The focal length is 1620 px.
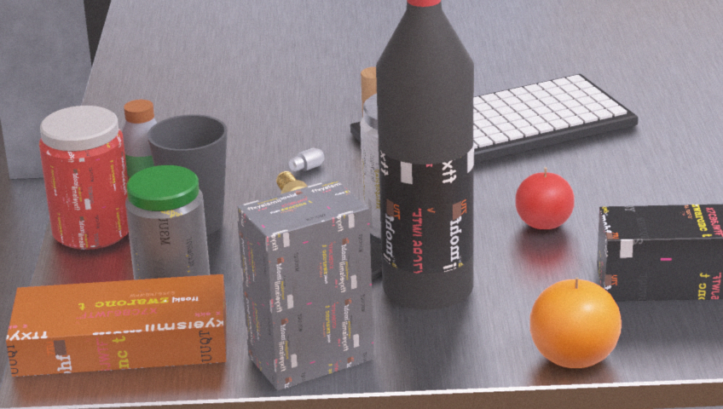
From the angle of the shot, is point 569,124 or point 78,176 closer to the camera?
point 78,176

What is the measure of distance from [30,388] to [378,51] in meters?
0.780

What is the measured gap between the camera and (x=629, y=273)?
151.9 centimetres

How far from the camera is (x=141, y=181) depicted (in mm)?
1532

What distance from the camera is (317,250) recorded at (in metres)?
1.380

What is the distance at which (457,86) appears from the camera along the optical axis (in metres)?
1.430

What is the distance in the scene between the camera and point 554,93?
74.65 inches

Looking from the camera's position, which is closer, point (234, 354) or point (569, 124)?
point (234, 354)

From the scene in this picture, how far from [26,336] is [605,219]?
546 mm

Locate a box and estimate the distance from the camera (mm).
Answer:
(306, 282), 1389 mm

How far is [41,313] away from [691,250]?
1.967ft

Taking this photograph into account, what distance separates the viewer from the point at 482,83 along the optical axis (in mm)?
1967

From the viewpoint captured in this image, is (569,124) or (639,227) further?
(569,124)

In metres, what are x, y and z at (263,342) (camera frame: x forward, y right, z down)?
(1.427, -0.086, 0.121)

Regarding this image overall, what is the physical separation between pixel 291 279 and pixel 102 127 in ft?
1.084

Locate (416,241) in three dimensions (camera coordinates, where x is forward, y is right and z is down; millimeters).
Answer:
(1498, 51, 34)

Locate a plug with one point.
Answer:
[307, 159]

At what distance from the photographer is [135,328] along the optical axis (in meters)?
1.447

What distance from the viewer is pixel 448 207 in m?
1.483
